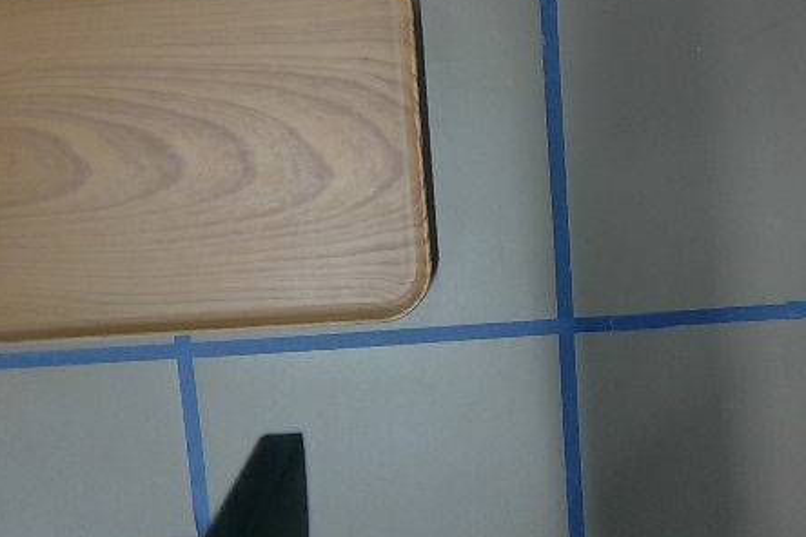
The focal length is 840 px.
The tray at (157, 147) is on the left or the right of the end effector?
Left.
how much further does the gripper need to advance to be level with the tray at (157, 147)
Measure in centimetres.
35.6 centimetres.
